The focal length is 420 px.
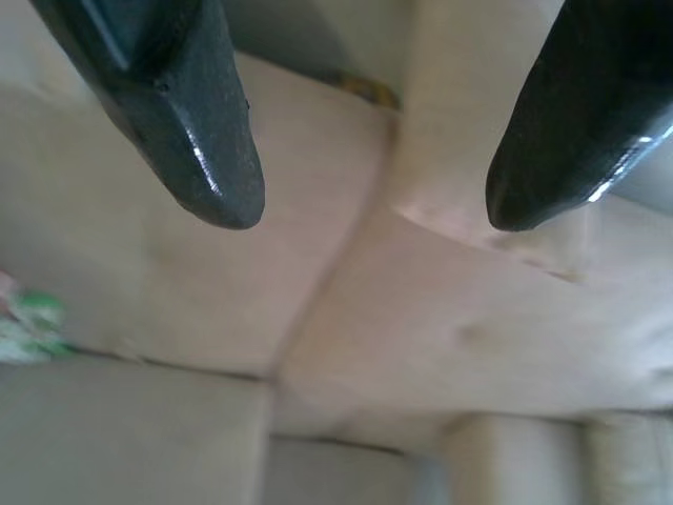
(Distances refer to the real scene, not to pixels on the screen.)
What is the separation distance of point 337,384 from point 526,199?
92.8cm

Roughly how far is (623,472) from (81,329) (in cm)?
127.1

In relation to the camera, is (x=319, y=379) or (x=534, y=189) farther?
(x=319, y=379)

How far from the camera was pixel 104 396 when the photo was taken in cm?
82.7

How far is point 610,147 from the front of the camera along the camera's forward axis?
63 millimetres

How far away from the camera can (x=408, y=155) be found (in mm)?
410

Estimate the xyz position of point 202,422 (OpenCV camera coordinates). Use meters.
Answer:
(-0.276, 0.345, 0.862)

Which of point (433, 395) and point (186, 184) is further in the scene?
point (433, 395)

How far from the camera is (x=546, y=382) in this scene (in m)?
0.958

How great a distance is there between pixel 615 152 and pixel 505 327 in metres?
0.826

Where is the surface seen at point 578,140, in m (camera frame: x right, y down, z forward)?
(0.039, -0.018, 0.067)

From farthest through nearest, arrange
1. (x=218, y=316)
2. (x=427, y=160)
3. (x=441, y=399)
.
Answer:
1. (x=441, y=399)
2. (x=218, y=316)
3. (x=427, y=160)

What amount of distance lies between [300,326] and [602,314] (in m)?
0.587

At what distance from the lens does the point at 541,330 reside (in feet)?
2.723

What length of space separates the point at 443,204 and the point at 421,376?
2.026ft

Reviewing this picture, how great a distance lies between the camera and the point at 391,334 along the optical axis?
829 millimetres

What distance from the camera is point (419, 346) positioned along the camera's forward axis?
85.3 cm

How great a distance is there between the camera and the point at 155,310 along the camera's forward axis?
2.532 feet

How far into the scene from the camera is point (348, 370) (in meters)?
0.915

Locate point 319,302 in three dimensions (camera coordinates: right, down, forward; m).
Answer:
(-0.033, 0.089, 0.794)

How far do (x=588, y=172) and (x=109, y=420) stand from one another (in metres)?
0.954

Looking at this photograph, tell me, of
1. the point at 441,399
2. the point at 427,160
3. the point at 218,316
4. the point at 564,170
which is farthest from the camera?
the point at 441,399

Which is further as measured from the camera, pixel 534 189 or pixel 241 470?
pixel 241 470
